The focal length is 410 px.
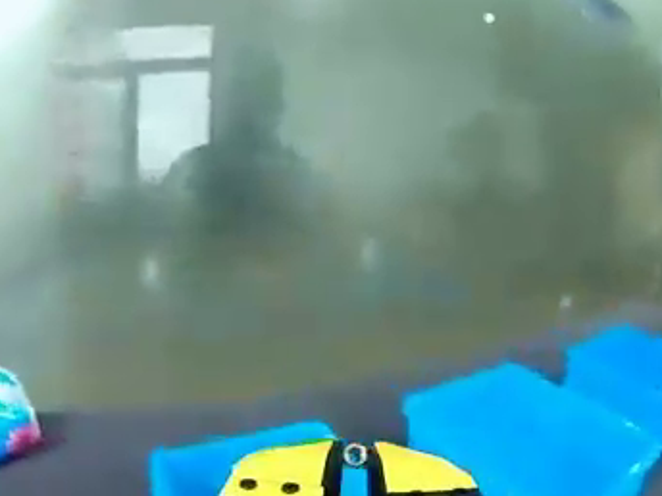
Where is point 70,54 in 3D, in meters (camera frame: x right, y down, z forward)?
(-0.236, -0.175, 0.282)

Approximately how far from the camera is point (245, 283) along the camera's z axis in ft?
1.225

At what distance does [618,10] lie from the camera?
475 mm

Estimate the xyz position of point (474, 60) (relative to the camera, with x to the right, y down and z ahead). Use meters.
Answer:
(0.158, -0.214, 0.408)

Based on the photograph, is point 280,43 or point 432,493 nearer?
point 432,493

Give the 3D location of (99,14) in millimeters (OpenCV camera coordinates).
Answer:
(-214, -213, 282)

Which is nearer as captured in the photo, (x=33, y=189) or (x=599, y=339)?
(x=33, y=189)

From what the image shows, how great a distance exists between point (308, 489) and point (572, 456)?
263 millimetres

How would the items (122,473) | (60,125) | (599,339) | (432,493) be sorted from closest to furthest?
(432,493), (122,473), (60,125), (599,339)

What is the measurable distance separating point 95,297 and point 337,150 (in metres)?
0.264

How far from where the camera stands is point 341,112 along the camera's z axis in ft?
1.223

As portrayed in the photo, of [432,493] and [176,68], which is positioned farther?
[176,68]

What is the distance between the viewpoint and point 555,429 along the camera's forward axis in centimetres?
25.5

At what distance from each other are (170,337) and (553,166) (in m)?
0.493

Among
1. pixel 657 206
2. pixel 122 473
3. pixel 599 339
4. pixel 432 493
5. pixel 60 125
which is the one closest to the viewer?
pixel 432 493

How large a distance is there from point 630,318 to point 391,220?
45.9cm

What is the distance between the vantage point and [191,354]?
0.367 metres

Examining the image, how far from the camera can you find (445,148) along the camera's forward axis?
41.5cm

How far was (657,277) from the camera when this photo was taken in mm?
613

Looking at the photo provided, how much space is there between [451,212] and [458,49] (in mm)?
186

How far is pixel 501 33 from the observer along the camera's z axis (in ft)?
1.354

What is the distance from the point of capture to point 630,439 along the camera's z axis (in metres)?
0.198

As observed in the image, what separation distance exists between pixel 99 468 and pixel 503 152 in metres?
0.519
